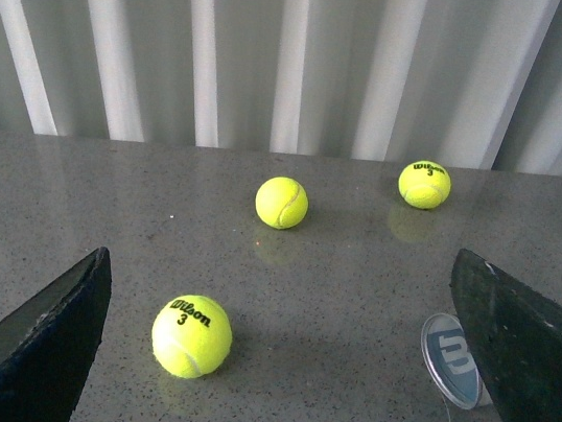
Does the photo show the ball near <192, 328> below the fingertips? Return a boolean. True
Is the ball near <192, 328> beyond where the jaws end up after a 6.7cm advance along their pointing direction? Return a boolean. True
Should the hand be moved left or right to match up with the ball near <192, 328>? Left
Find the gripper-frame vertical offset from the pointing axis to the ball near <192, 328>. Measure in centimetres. Down by 20cm
